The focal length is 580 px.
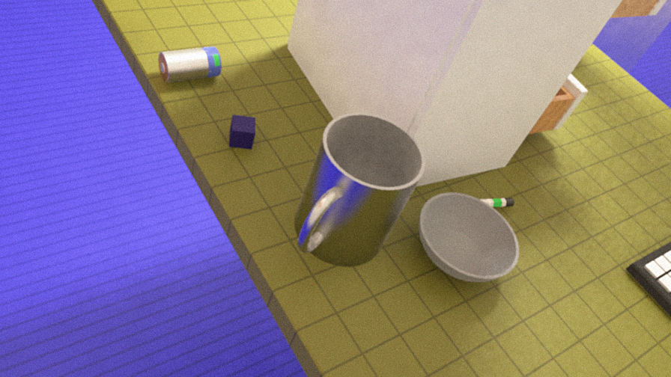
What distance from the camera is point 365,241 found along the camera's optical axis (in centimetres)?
51.2

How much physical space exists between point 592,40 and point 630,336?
0.298 meters

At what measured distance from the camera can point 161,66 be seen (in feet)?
2.061

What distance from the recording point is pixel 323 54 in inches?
26.29

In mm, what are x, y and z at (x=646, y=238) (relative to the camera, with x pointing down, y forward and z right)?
(59, 685, 369)

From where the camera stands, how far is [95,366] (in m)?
1.083

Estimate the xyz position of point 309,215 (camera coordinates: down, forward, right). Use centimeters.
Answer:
(2.2, 46.0, -2.1)

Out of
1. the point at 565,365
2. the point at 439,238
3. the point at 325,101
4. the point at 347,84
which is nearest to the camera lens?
the point at 565,365

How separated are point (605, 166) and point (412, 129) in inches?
13.73

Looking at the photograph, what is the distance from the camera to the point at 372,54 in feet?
1.914

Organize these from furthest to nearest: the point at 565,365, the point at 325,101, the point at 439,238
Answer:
the point at 325,101, the point at 439,238, the point at 565,365

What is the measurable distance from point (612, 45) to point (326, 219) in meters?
1.469

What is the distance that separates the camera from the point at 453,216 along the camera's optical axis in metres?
0.602

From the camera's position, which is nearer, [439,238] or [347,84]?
[439,238]

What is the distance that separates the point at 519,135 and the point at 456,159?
0.086 m

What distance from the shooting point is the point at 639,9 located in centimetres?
62.0

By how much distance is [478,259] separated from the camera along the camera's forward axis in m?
0.584

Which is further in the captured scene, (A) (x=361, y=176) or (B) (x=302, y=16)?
(B) (x=302, y=16)

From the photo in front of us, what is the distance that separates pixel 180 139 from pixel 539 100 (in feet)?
1.245

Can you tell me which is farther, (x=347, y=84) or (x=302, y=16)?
(x=302, y=16)

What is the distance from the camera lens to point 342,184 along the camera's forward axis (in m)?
0.466

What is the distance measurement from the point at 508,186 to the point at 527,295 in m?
0.150

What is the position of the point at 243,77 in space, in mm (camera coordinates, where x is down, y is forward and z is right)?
(-131, 680, -109)
